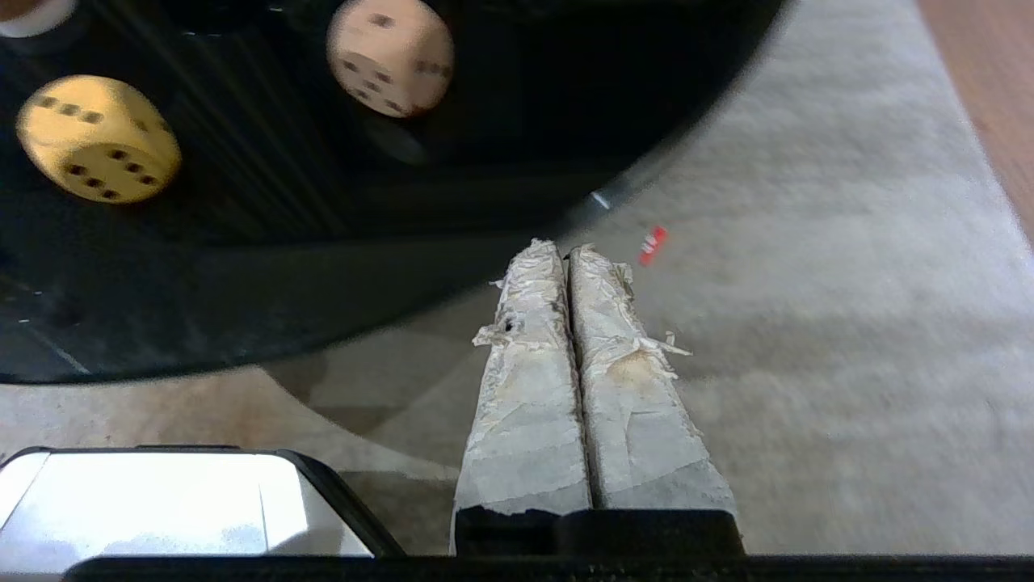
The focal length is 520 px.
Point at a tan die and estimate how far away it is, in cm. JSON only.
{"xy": [389, 39], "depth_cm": 27.3}
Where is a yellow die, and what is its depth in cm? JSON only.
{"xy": [94, 134], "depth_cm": 25.8}
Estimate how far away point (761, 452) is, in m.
0.632
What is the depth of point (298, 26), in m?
0.348
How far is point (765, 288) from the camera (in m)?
0.707
